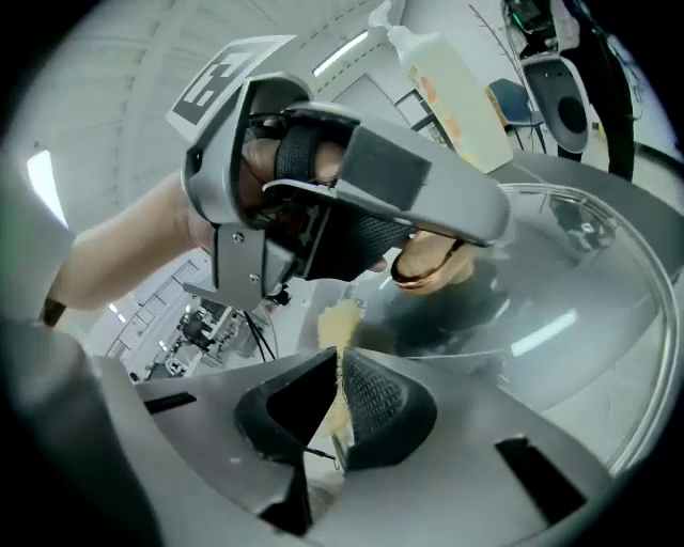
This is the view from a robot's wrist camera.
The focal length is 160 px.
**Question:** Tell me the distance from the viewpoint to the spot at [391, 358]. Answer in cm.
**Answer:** 7.0

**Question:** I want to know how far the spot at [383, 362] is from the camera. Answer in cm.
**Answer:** 6.6

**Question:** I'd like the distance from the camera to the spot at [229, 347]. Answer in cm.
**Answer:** 244.9

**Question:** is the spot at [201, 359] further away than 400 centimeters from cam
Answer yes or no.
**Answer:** no

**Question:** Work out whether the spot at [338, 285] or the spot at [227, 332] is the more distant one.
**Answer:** spot at [227, 332]

